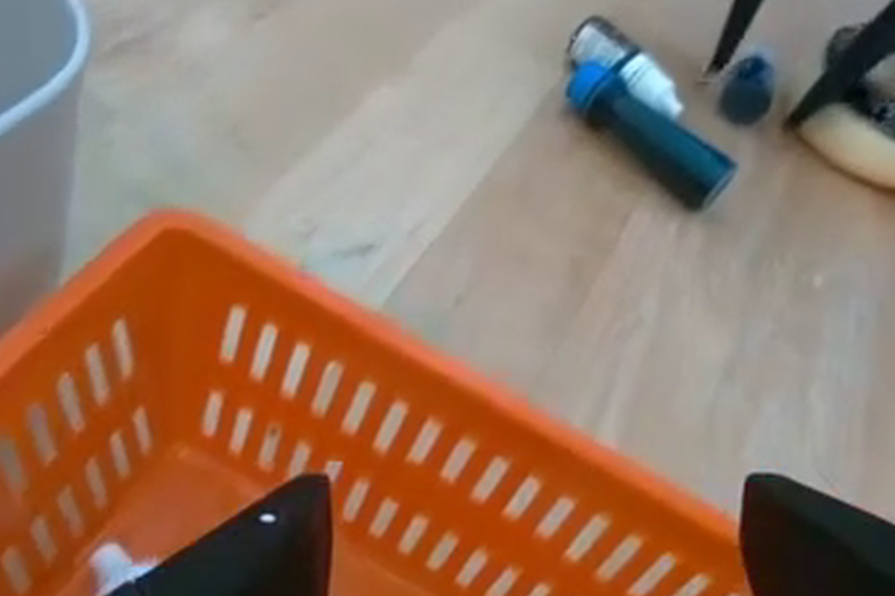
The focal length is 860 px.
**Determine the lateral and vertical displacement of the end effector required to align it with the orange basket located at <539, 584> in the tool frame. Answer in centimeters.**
0.7cm right, 4.8cm down

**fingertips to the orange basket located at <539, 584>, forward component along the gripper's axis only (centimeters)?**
Approximately 5.2cm

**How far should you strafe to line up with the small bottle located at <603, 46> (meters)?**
0.043m right

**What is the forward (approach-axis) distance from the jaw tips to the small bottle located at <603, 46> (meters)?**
Approximately 0.235m

